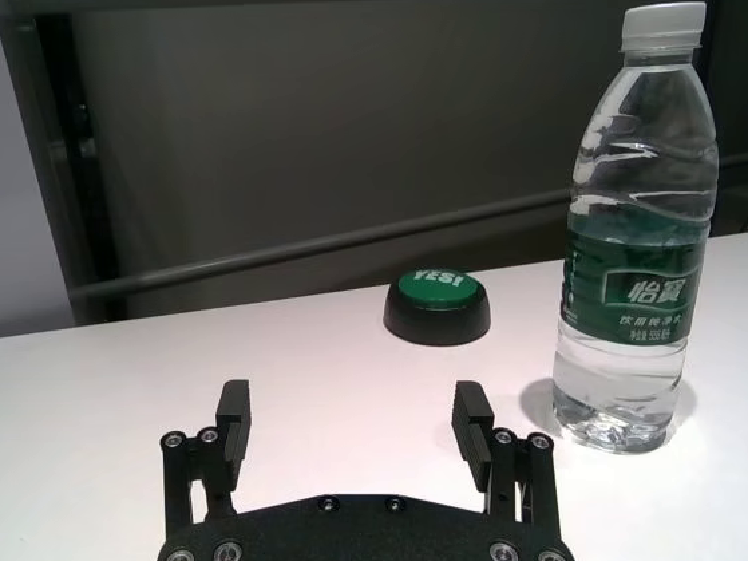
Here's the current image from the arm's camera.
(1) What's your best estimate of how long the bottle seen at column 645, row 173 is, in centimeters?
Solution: Roughly 22.3 cm
